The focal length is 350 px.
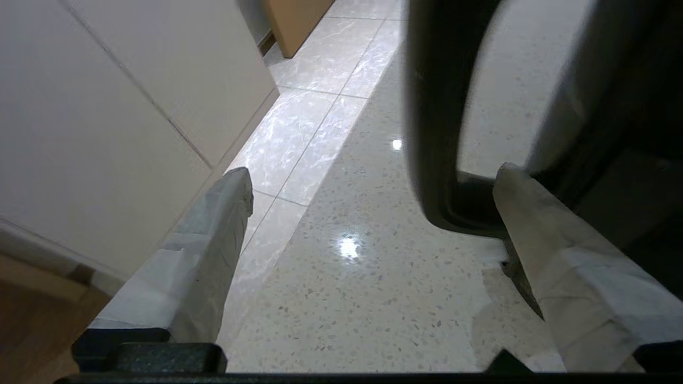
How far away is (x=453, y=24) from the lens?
0.076 metres

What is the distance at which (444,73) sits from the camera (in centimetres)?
8.5

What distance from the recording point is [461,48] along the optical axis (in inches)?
3.12

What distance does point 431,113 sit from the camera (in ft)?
0.314
